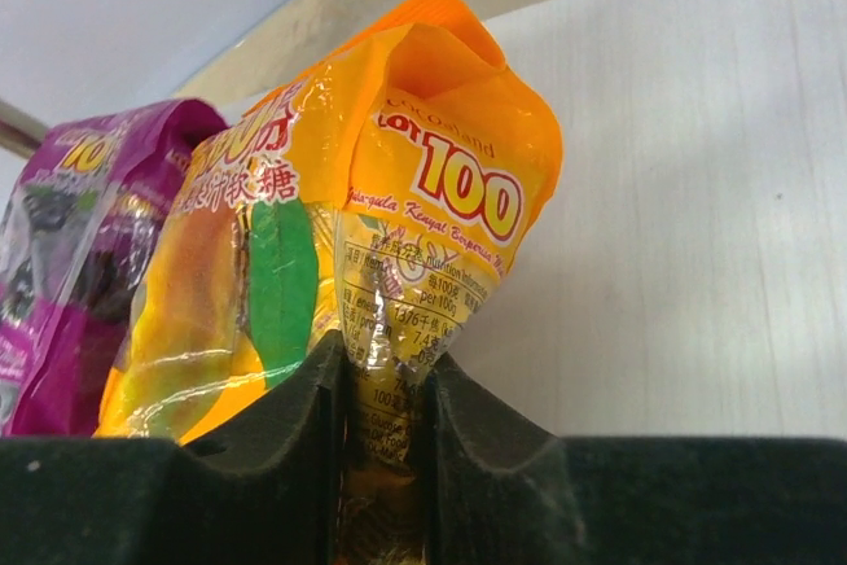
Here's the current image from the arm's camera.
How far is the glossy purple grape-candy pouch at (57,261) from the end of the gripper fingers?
0.141 metres.
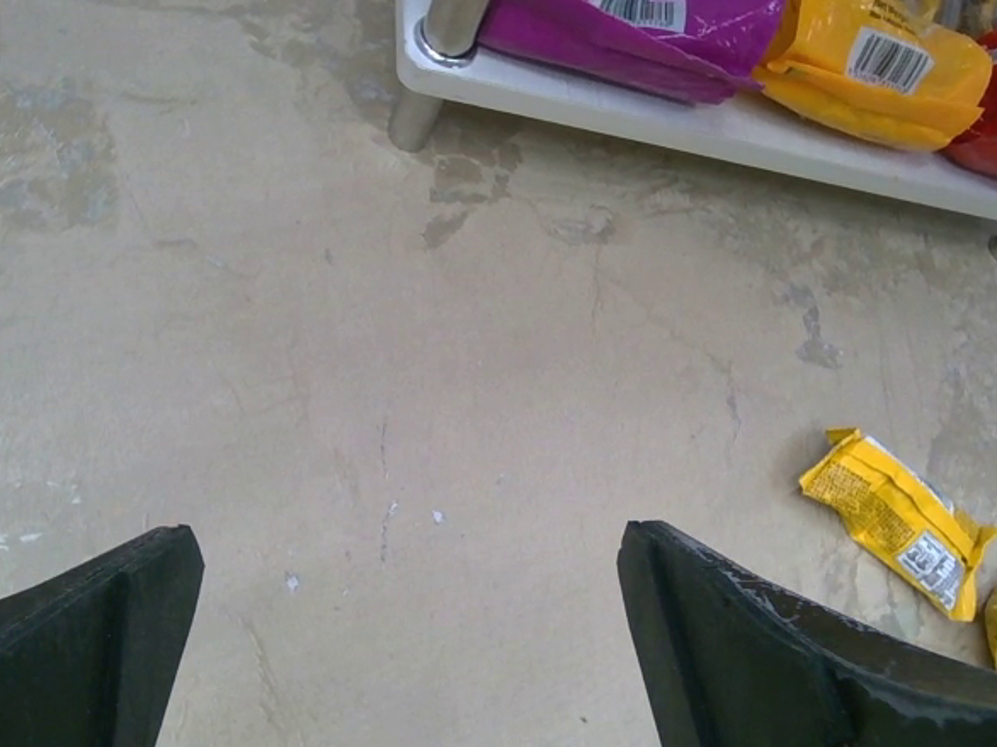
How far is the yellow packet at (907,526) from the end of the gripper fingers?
0.357 metres.
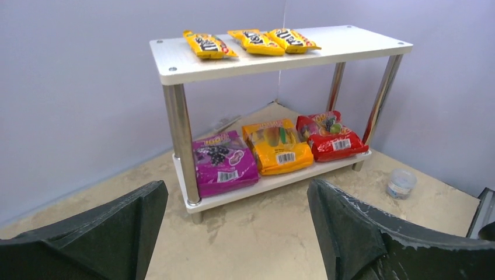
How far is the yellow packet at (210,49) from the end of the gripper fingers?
0.296 metres.
